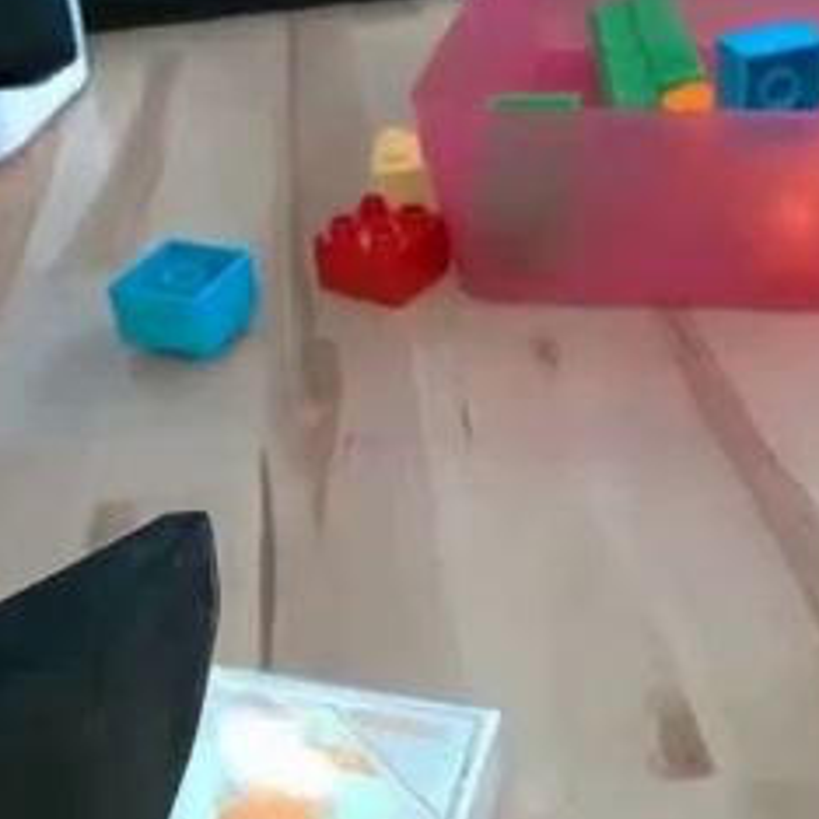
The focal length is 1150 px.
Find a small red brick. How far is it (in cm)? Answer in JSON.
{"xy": [383, 253], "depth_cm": 36.1}
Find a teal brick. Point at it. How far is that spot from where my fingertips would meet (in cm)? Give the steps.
Where the fingertips would meet: pixel (633, 571), depth ≈ 10.9 cm
Teal brick: pixel (183, 299), depth ≈ 34.1 cm
Forward = object depth - fingertip depth = 34.1 - 10.9 = 23.2 cm
Right of the fingertips ≈ -11.2 cm
Down from the fingertips ≈ -4.2 cm
Total distance = sqrt(forward^2 + right^2 + down^2) = sqrt(23.2^2 + (-11.2)^2 + (-4.2)^2) = 26.1 cm
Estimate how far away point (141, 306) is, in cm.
33.8
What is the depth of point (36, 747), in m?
0.074
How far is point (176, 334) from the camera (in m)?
0.340
